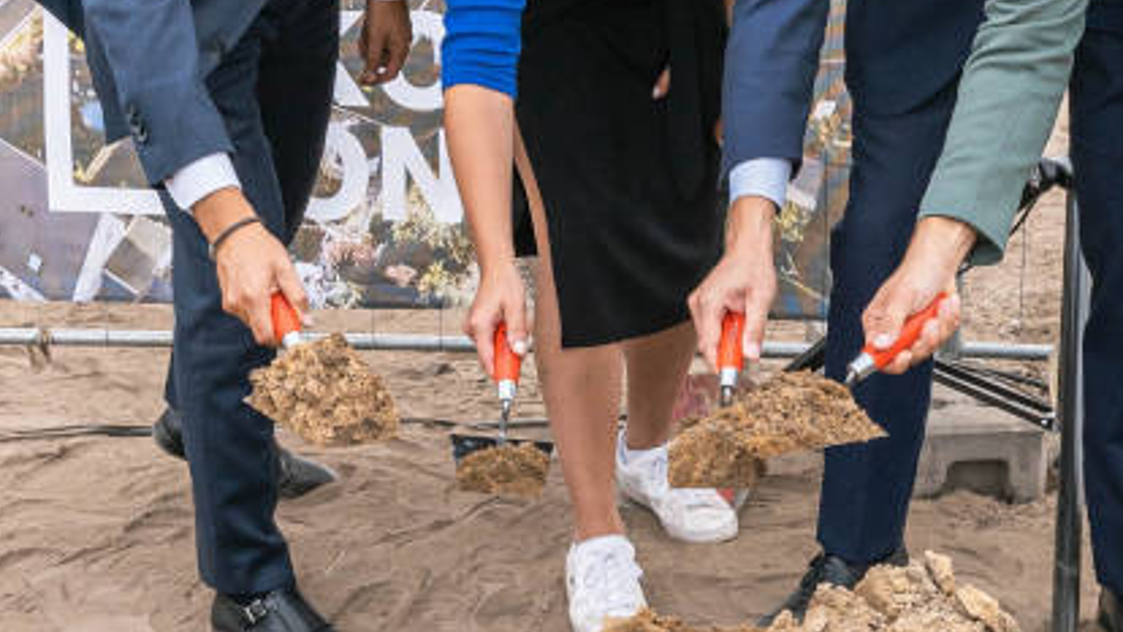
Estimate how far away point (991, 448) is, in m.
4.301
